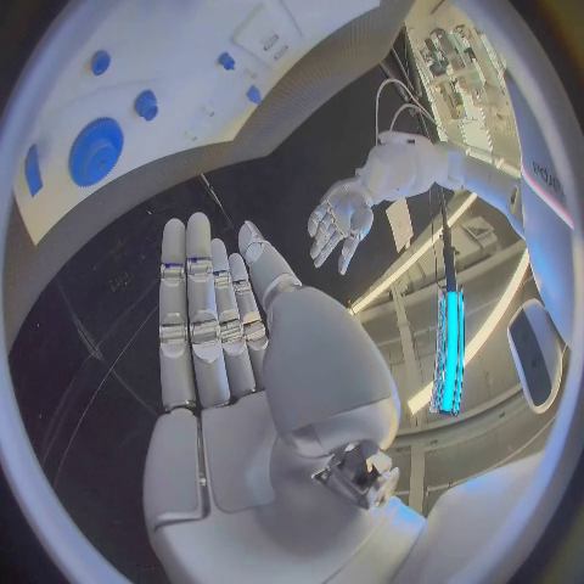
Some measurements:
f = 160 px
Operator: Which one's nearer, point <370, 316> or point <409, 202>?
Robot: point <409, 202>
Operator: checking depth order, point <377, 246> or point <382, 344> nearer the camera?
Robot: point <377, 246>
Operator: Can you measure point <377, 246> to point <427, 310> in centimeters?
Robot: 232 centimeters
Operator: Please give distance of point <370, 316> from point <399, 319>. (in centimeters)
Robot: 77 centimeters
